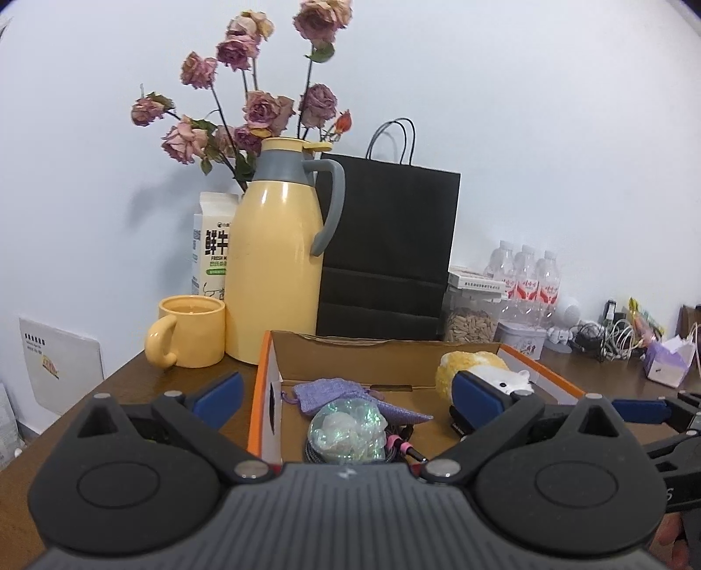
does the camera sit more than 12 centimetres from the surface at (323, 457)
Yes
depth of the surface at (214, 99)
Roughly 58.6 centimetres from the viewpoint.
between the surface at (511, 91) and the surface at (326, 471) which is further from camera
The surface at (511, 91).
Camera distance of the surface at (467, 229)?
Depth: 66.5 centimetres.
Would you say the surface at (401, 298) is behind the surface at (315, 314), depth-wise, from the camera's view?
Yes
